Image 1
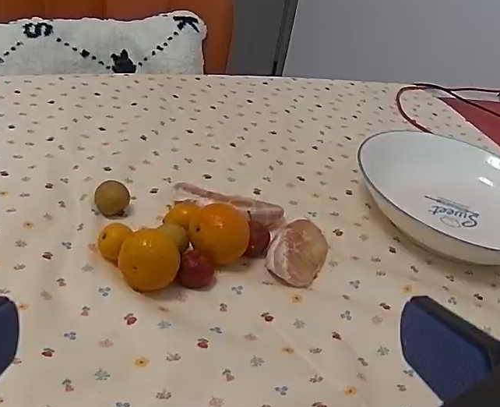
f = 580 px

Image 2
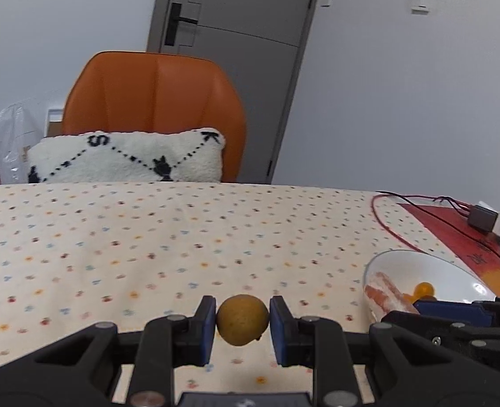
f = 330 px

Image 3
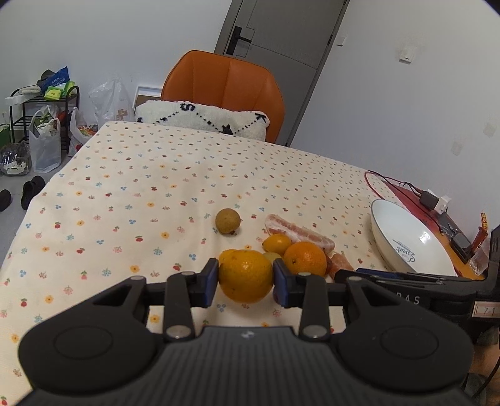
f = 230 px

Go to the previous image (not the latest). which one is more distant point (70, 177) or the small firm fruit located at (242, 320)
Point (70, 177)

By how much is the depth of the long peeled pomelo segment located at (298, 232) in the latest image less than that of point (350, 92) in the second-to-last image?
119.6 cm

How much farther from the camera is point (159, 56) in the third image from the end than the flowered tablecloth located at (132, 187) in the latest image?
74.7 cm

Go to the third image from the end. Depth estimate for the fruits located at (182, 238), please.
39.1 cm

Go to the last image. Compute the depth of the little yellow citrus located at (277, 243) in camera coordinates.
23.1 cm

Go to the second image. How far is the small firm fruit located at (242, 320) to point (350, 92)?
151.2 cm

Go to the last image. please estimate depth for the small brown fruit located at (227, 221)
23.5 cm

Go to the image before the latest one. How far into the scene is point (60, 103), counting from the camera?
149.6 cm

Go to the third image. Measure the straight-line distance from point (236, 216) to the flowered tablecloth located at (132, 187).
13.1 cm

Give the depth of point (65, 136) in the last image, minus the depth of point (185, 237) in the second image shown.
93.3 cm

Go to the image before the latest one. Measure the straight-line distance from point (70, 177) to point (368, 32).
136.9 cm

